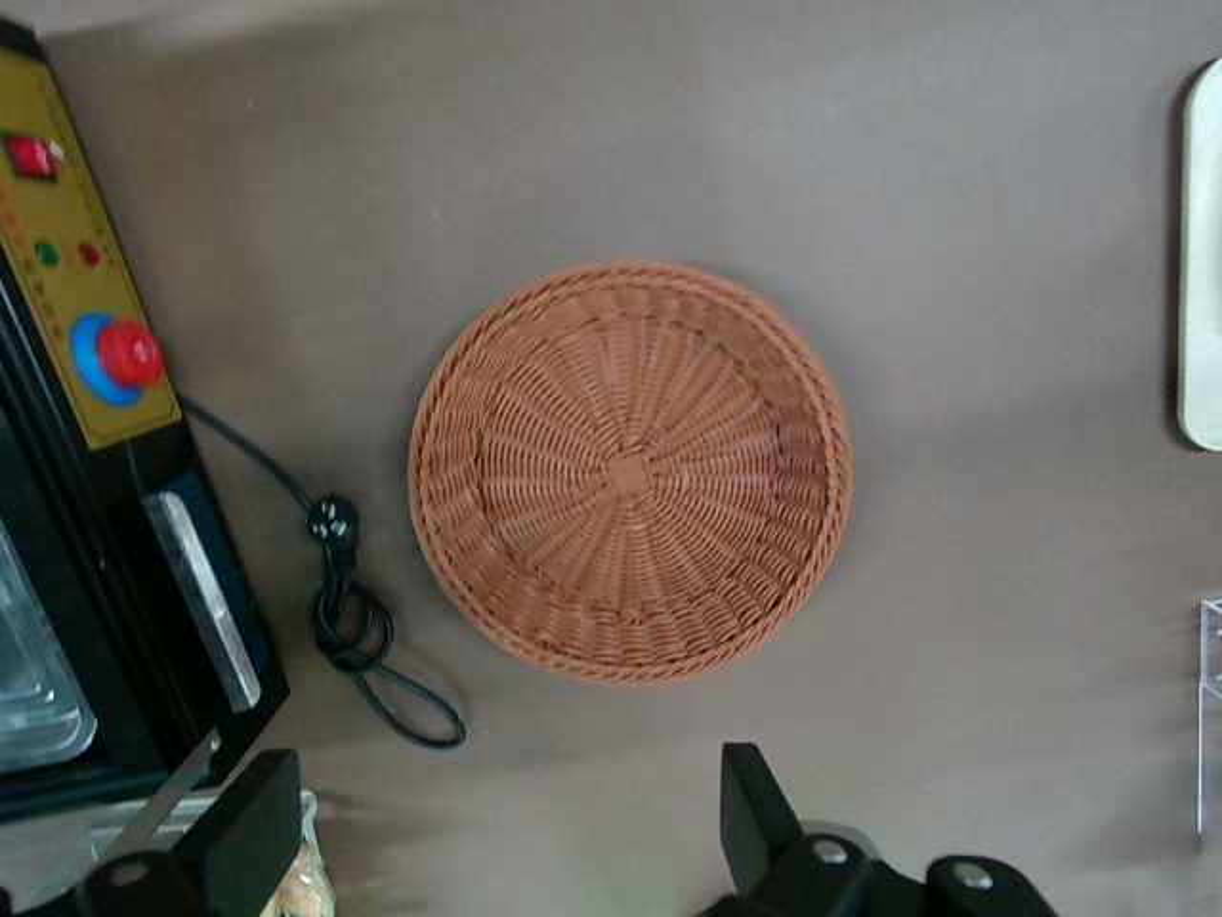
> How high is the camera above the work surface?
It's 526 millimeters up.
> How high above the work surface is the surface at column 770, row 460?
It's 16 millimeters up.
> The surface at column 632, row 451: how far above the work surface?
Its height is 16 millimeters.
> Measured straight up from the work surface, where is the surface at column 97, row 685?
Its height is 130 millimeters.
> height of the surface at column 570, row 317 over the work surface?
It's 29 millimeters up.
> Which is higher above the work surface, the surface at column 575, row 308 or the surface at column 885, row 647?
It's the surface at column 575, row 308.
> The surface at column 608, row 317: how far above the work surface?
Its height is 20 millimeters.
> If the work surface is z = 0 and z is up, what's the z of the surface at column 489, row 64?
It's 0 millimeters up.
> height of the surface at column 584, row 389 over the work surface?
It's 15 millimeters up.
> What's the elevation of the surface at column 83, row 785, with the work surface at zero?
It's 120 millimeters up.
